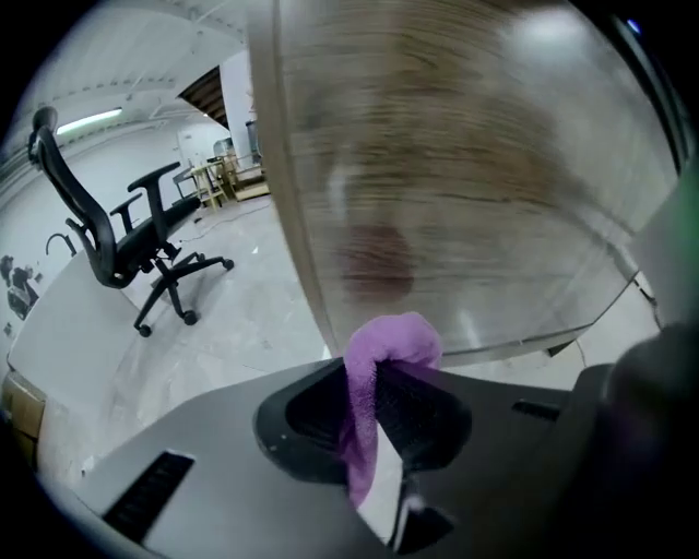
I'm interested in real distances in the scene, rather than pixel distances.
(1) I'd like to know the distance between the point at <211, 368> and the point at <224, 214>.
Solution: roughly 217.1 centimetres
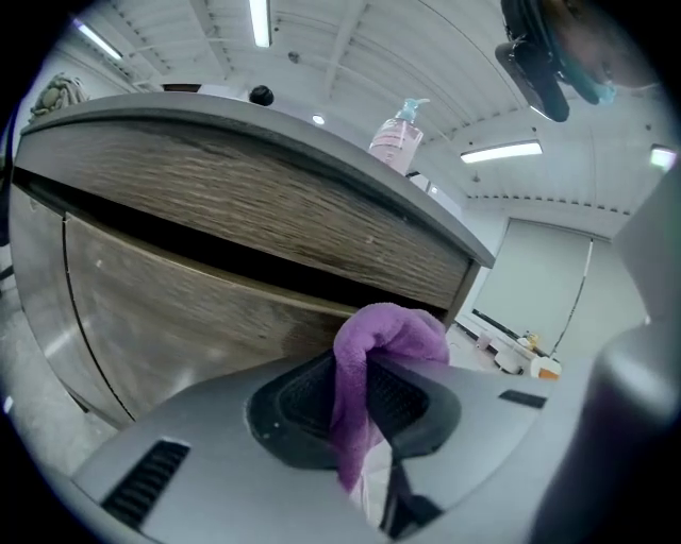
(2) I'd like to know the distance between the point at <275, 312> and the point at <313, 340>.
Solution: roughly 3.3 centimetres
